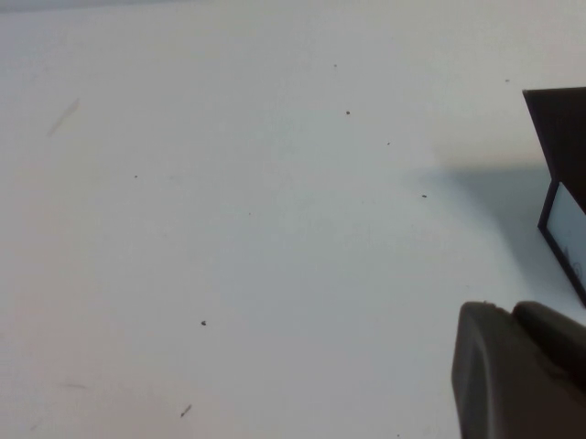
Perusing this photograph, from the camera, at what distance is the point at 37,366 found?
28.0 centimetres

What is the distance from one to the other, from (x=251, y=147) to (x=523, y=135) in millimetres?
198

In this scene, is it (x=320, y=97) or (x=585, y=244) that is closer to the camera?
(x=585, y=244)

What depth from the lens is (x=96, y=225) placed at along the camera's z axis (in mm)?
362

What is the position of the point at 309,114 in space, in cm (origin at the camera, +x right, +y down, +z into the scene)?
(1.6, -9.2, 45.0)

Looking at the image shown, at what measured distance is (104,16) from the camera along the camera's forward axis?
0.658 m

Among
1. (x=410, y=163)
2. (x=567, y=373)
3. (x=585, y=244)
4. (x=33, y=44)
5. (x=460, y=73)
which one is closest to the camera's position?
(x=567, y=373)

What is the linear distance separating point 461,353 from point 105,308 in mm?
239

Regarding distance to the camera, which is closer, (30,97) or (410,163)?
(410,163)

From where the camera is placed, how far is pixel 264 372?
266 mm

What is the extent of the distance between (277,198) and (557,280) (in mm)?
173

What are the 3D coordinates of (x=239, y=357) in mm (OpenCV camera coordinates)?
(-25, 65, 274)

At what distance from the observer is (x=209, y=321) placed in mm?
293

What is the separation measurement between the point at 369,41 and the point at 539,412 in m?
0.521

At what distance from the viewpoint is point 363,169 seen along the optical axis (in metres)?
0.387

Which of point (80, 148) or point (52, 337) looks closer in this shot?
point (52, 337)

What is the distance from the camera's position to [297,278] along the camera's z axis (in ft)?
1.022

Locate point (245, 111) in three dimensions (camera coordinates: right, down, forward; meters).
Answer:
(-0.037, -0.097, 0.462)

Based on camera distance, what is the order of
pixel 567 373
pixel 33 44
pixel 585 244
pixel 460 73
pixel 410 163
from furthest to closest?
pixel 33 44 > pixel 460 73 > pixel 410 163 > pixel 585 244 > pixel 567 373

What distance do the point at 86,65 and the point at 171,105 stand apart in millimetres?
139

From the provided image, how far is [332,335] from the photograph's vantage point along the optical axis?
0.280 m

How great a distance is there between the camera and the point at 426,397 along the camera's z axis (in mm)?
250

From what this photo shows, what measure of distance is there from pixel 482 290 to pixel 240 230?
14.7 centimetres
